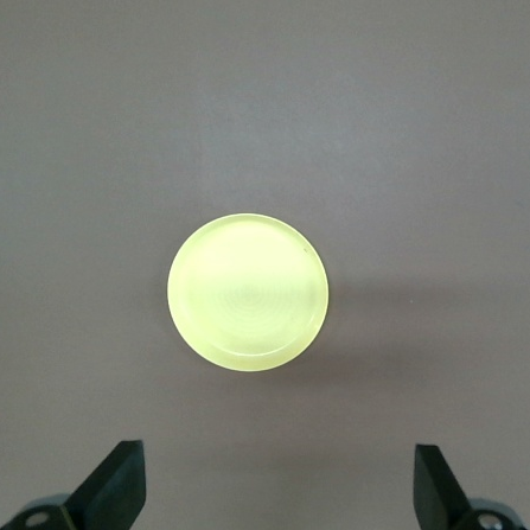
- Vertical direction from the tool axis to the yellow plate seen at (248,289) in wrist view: Up.
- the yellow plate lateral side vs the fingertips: Left.
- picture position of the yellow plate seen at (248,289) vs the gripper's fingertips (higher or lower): Higher.
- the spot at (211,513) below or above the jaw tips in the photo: Below.
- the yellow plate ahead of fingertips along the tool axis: 38.3 centimetres.
